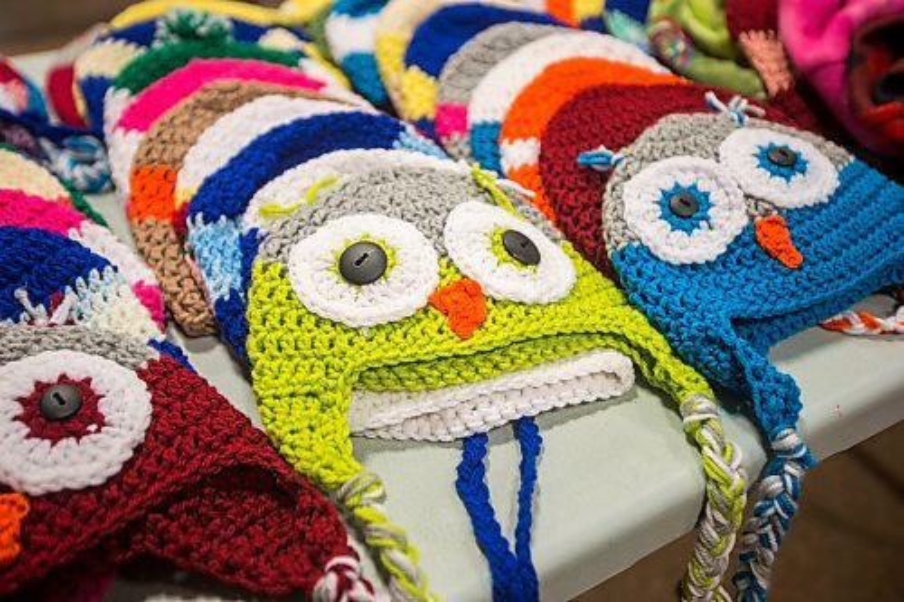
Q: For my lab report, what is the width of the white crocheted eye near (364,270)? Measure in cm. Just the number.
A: 8
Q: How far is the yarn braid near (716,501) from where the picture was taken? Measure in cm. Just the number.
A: 67
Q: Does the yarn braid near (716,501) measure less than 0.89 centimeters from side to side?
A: no
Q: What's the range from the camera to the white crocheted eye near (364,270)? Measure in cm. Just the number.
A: 67
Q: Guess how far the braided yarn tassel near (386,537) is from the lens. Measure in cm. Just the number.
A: 62
